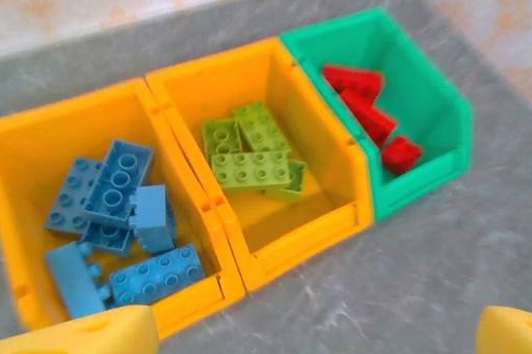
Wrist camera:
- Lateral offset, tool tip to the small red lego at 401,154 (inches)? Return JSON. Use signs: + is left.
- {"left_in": -3.3}
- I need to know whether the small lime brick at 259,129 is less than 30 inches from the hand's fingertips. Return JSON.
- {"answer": true}
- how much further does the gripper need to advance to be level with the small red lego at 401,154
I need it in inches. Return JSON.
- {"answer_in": 11.6}
